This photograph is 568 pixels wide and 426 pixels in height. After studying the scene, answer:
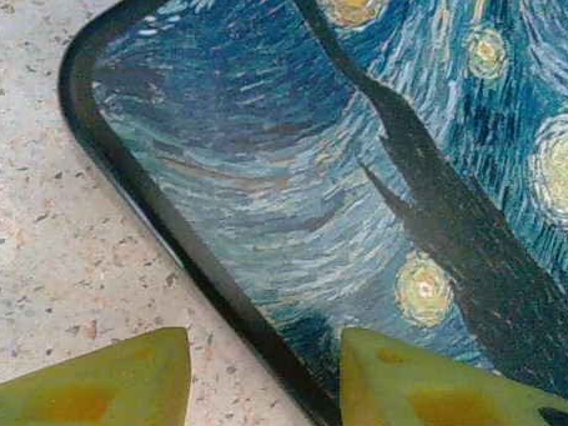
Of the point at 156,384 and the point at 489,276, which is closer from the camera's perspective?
the point at 156,384

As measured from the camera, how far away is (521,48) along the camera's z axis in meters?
0.119

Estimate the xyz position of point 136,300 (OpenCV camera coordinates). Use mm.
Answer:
(-49, 29, 161)

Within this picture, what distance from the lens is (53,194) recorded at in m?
0.149

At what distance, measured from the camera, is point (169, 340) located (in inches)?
3.29

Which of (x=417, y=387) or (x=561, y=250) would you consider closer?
(x=417, y=387)

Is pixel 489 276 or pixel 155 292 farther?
pixel 155 292

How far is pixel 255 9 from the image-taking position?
0.297 feet

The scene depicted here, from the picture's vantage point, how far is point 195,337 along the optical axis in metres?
0.170

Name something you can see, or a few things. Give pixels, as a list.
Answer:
- dark starry-print box [417, 129]

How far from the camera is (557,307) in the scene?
0.123 m

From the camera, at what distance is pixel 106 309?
15.8cm

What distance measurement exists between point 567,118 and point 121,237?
0.439 feet

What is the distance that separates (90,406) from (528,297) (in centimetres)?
9.9

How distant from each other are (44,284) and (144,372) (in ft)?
0.307

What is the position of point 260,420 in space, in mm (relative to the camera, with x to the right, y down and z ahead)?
(-9, 75, 181)

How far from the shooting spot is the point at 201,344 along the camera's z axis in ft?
0.561
